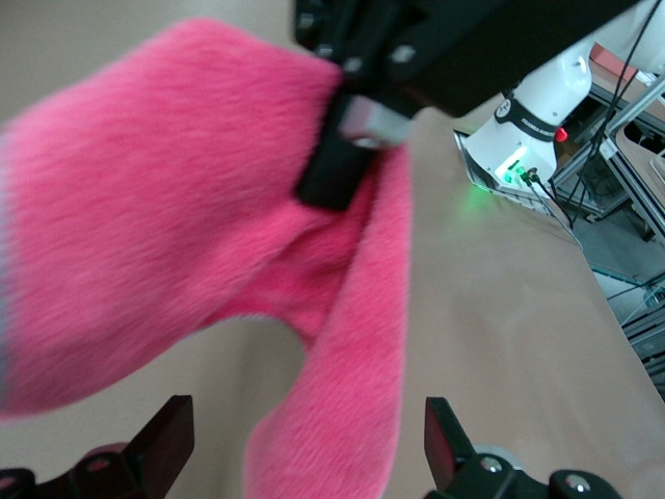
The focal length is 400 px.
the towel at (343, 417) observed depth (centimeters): 15.4
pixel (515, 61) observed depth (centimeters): 12.1
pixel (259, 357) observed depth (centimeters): 41.4
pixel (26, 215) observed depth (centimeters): 10.8
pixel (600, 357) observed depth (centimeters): 65.7
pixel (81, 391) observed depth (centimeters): 13.0
